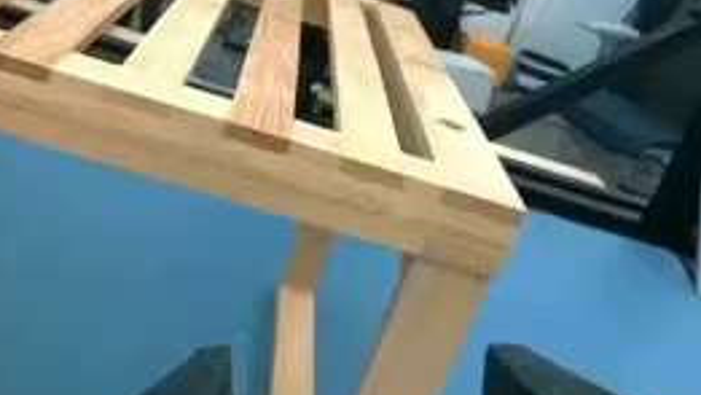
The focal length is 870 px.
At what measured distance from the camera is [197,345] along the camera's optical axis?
0.424m

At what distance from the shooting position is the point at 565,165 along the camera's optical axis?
0.951 meters

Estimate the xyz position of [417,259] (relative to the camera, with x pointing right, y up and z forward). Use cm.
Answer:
(1.5, -1.4, 20.1)

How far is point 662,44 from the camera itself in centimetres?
79.7

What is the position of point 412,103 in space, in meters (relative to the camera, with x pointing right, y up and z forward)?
(0.017, 0.027, 0.256)

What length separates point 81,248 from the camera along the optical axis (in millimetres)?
473

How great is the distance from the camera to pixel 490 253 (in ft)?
0.656

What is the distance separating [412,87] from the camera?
0.269 metres

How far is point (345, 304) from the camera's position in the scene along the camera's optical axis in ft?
1.711

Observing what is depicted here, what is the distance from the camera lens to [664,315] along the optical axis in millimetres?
689

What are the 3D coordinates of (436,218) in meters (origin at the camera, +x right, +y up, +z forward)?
(0.019, -0.005, 0.196)

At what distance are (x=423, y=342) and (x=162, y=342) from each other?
23.7 centimetres

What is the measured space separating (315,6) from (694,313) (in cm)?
49.4

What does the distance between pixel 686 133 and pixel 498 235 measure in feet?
2.311

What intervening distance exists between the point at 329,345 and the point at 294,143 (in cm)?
29.8

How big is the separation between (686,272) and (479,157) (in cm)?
65.3

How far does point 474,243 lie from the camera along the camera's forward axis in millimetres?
199
